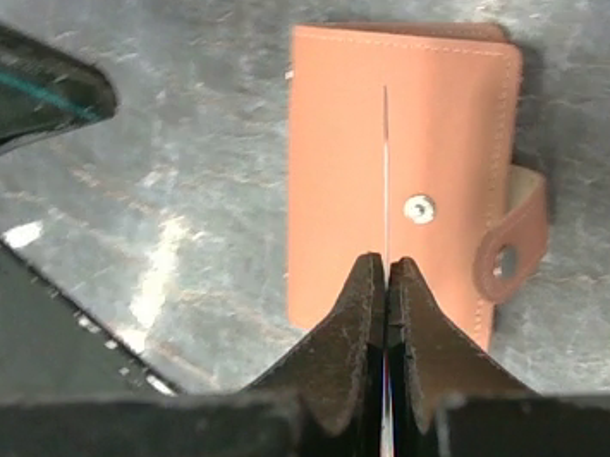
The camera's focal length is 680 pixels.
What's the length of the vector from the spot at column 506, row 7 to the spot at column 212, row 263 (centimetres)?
15.8 centimetres
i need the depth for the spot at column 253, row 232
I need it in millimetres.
270 millimetres
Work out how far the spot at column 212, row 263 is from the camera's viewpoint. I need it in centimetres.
28.7 centimetres
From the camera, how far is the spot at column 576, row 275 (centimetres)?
20.3 centimetres
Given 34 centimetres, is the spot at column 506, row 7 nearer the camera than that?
Yes
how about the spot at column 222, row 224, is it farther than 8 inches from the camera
Yes
